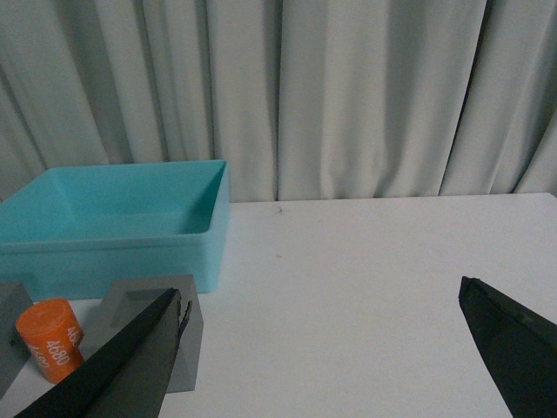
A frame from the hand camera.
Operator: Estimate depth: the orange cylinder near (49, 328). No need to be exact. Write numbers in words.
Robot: Thirty-three centimetres
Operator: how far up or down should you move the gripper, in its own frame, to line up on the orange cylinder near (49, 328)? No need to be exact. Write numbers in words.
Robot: Nineteen centimetres down
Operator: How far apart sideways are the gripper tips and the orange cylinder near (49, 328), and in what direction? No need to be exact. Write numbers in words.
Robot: Twenty-three centimetres left
